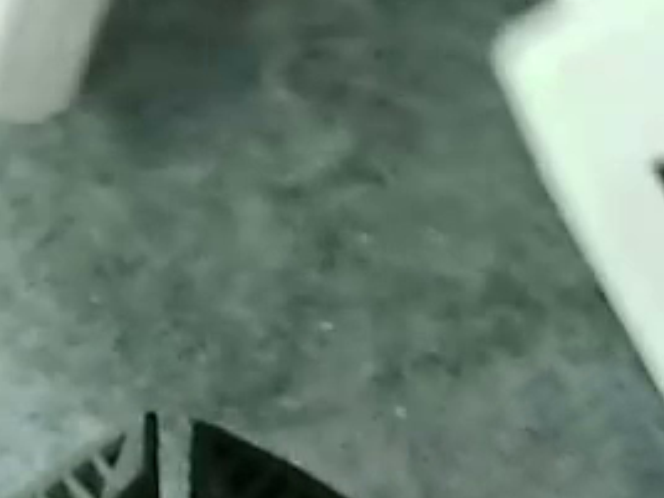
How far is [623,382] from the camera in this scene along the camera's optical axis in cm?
12.7

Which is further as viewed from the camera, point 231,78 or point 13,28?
point 231,78

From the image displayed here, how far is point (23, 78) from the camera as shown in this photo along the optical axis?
0.314 ft

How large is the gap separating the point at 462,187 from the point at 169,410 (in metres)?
0.04

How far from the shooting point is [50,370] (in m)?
0.13

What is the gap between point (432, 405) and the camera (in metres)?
0.13

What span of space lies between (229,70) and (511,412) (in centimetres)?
5.0

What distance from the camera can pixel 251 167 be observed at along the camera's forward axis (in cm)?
12.0

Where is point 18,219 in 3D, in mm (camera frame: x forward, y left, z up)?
(122, 34, 3)

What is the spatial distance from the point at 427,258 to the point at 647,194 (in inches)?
1.11

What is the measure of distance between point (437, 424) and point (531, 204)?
1.07 inches

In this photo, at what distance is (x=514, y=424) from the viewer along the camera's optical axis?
0.420 ft

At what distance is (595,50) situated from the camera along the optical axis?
10.0cm

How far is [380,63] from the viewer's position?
0.388 feet

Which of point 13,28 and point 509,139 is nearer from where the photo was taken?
point 13,28

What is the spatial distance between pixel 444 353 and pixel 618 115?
0.120 ft

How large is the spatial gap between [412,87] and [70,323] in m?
0.05

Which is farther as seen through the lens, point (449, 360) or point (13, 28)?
point (449, 360)

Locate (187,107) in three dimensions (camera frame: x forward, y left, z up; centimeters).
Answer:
(11.9, 1.5, 1.5)

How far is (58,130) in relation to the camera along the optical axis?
0.12 m

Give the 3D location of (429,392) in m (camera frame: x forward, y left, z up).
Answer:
(0.127, -0.011, -0.016)
